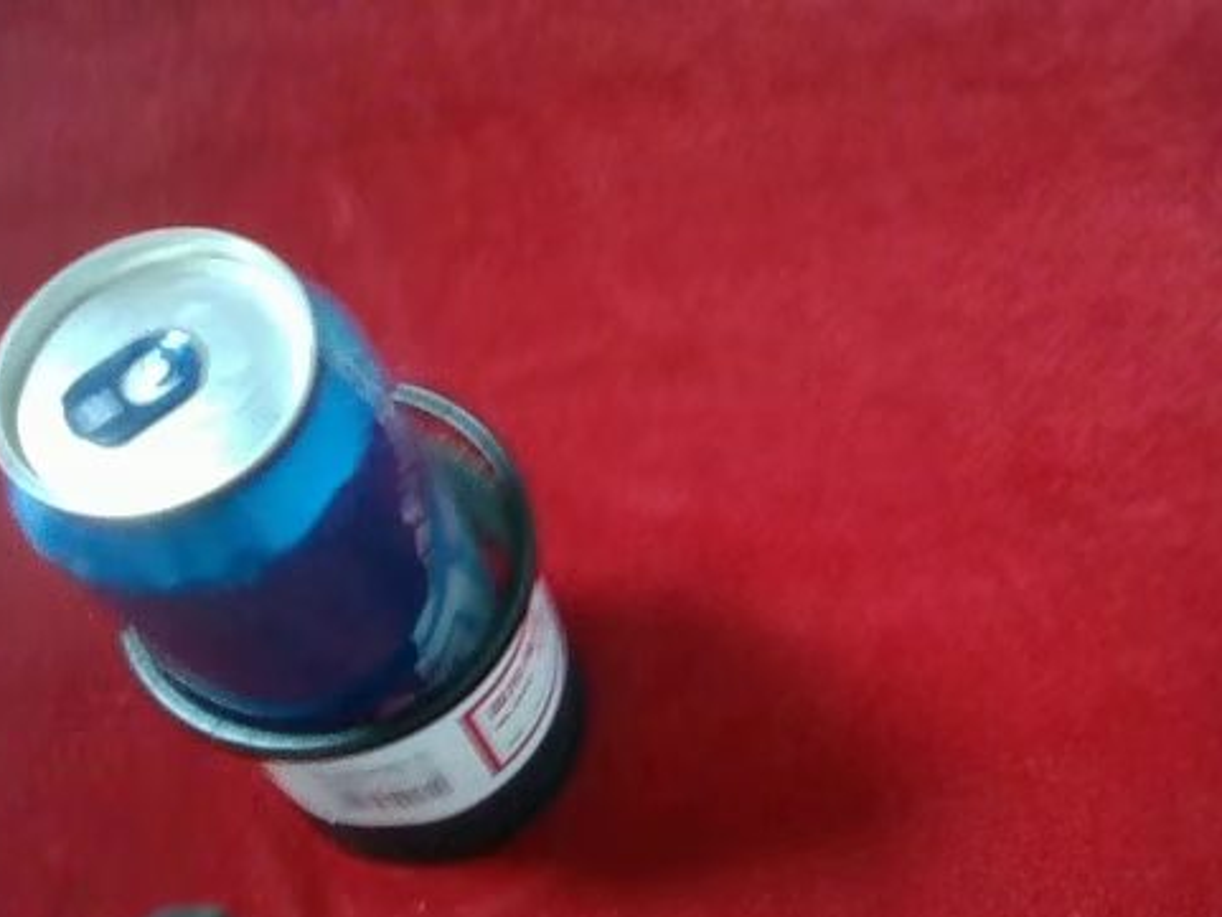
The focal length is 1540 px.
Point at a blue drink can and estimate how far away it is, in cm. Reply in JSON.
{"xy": [201, 443], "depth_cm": 25.2}
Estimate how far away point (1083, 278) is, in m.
0.470
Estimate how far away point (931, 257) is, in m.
0.474
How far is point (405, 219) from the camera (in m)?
0.485
